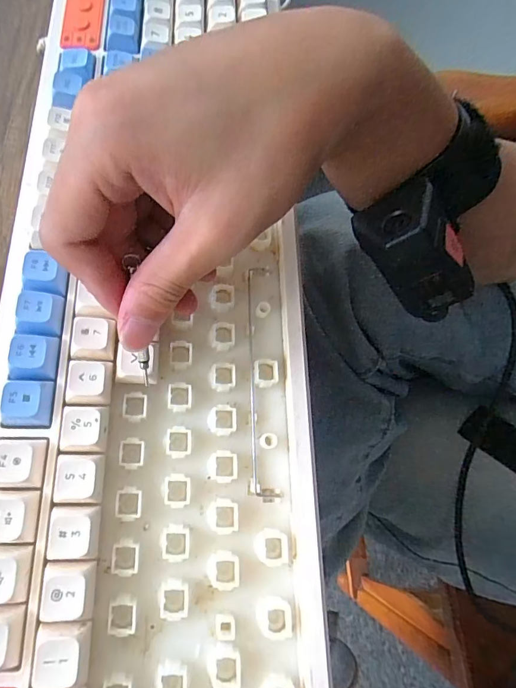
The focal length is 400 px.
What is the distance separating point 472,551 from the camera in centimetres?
39.3

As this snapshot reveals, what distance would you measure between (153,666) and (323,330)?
0.231m

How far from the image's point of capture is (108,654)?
0.472 feet

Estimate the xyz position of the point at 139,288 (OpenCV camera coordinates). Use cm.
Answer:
(-4.3, -2.0, 13.8)

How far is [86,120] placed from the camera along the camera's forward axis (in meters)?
0.105

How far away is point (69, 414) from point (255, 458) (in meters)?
0.079

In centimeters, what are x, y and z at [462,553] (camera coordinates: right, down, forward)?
(17.5, 18.5, 39.8)

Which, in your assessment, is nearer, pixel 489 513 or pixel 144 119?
pixel 144 119

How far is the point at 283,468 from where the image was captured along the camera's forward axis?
0.581 ft

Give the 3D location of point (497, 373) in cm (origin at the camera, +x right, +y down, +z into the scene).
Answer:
(19.6, 2.3, 37.6)

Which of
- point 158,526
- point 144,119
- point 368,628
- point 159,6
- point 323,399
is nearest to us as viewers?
point 144,119

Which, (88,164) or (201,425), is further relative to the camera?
(201,425)

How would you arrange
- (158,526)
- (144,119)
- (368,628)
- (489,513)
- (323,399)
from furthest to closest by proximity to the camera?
1. (368,628)
2. (489,513)
3. (323,399)
4. (158,526)
5. (144,119)

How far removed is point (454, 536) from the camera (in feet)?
1.286

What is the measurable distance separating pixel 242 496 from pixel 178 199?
0.392 feet

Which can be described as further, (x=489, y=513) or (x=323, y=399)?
(x=489, y=513)

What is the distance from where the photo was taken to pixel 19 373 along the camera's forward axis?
5.78 inches

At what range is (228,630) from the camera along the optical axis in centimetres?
15.1

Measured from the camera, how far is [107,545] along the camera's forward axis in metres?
0.154

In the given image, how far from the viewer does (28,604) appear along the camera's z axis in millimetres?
136

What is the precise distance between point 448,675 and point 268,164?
62.7 centimetres

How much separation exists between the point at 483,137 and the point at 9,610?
0.269m

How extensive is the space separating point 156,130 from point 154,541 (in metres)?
0.146
